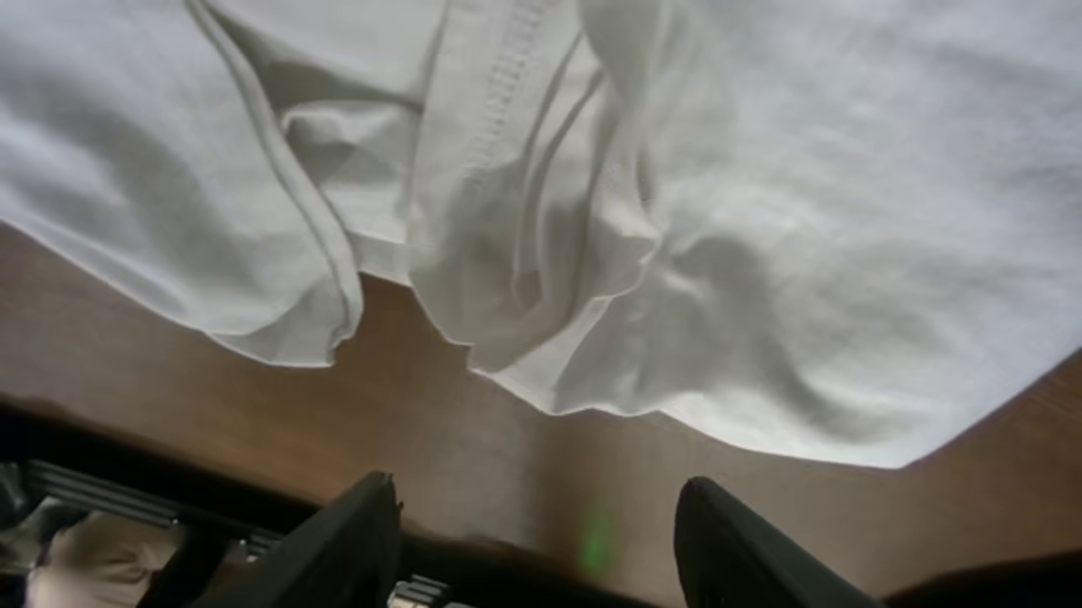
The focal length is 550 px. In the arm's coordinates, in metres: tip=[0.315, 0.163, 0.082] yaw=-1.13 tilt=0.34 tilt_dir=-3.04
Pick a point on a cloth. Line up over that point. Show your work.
Cloth: at (719, 205)
Going straight down, the gripper lands at: (568, 254)
Error right in the picture ≈ 0.039 m
Error up in the picture ≈ 0.012 m
Picture right, in the arm's axes = (cos(yaw), sin(yaw)) = (cos(-1.13), sin(-1.13)) = (0.427, -0.904)
Picture up, in the arm's axes = (-sin(yaw), cos(yaw)) = (0.904, 0.427)
Move = error right × picture right + error up × picture up = 0.039 × (0.427, -0.904) + 0.012 × (0.904, 0.427) = (0.028, -0.030) m
Goal = tip + move = (0.315, 0.163) + (0.028, -0.030) = (0.343, 0.133) m
Length of the move = √(0.028² + (-0.030)²) = 0.041 m
Lined up before the move (within 0.02 m)? 0.041 ≥ 0.02, so no
